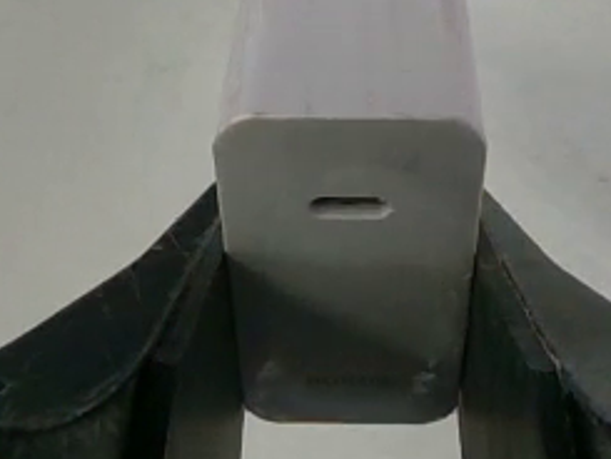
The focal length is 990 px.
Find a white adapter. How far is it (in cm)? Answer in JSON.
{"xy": [350, 148], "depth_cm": 10.2}
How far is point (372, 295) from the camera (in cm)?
11.4
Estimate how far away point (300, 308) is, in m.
0.115
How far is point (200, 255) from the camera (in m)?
0.110
